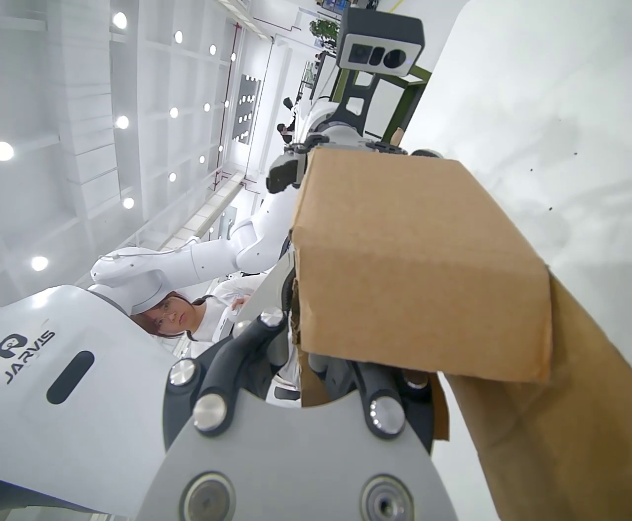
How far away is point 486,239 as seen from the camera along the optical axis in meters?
0.067

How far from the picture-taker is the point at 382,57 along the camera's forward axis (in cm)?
18.5

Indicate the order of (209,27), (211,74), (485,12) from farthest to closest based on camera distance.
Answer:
(211,74) → (209,27) → (485,12)

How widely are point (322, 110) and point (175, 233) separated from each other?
20.258 feet

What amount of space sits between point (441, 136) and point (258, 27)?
715.5 centimetres

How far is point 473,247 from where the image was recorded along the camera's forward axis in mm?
64

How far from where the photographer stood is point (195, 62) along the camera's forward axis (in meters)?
4.857

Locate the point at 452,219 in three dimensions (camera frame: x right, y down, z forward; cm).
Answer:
(4.8, -0.9, 7.4)

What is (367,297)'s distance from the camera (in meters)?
0.064

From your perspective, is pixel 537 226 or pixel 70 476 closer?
pixel 537 226

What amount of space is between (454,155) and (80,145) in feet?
15.831

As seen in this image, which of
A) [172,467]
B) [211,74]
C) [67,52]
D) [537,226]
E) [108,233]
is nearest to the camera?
[172,467]

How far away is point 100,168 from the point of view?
3704mm

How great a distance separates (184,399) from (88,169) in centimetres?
495.0

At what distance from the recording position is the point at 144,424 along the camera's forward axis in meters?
0.298

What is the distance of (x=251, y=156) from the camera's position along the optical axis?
6.586 meters

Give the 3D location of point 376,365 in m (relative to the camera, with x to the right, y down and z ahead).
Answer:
(0.022, 0.036, 0.069)

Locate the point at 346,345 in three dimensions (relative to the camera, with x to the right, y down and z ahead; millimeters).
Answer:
(11, 27, 65)

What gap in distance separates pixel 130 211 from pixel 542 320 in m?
5.581

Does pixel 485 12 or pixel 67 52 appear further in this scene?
pixel 67 52

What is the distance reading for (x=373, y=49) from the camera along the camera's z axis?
0.586 ft

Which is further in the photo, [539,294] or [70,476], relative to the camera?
[70,476]

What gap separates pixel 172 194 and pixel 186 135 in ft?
4.491
